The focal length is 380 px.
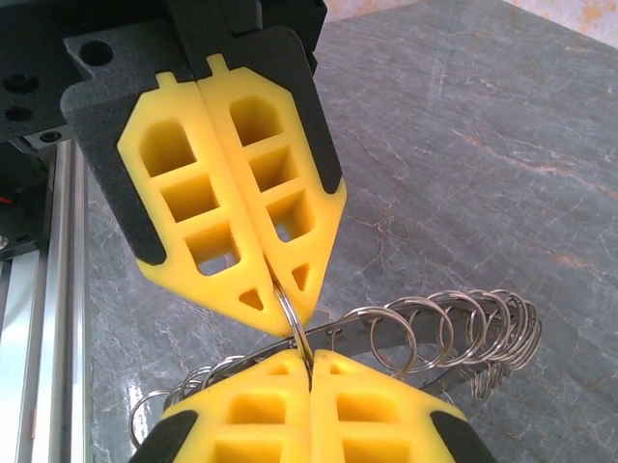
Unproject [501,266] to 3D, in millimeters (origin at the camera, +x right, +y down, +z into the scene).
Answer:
(148, 30, 294)

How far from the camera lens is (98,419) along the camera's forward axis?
0.236 meters

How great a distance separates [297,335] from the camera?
0.091 meters

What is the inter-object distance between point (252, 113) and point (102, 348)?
25.1 cm

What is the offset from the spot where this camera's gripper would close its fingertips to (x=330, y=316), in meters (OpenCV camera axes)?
(0.013, 0.029, 0.181)

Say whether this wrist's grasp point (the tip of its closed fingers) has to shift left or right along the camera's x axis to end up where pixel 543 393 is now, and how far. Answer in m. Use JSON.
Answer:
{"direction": "right", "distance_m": 0.142}

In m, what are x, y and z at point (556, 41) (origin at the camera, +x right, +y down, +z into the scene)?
(0.356, -0.272, 0.545)

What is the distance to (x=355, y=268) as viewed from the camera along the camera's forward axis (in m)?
0.301

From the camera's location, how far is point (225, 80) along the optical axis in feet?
0.273

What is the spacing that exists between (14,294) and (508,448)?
37.3 centimetres

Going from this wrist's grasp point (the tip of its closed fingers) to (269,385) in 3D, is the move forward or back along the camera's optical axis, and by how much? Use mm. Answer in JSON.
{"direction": "back", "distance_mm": 20}

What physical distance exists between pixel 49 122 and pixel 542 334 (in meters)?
0.293

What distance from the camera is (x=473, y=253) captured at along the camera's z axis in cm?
30.4

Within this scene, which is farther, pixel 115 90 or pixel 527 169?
pixel 527 169

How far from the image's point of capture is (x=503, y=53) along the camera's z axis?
1.736 feet

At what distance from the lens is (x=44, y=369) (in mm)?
261

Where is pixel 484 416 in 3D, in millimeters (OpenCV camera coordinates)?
(103, 113, 224)

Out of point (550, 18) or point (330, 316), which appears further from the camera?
point (550, 18)

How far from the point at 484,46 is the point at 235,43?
58.0 centimetres

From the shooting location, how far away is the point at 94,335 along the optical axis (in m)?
0.275

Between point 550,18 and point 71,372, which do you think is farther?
point 550,18

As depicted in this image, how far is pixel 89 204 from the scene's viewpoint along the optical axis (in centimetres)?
36.7

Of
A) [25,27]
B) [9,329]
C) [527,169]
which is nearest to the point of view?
[25,27]

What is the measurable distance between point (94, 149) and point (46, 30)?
27 mm

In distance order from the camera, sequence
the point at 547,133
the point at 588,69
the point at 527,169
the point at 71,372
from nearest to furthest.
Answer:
the point at 71,372 → the point at 527,169 → the point at 547,133 → the point at 588,69

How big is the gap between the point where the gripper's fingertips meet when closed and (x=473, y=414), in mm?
181
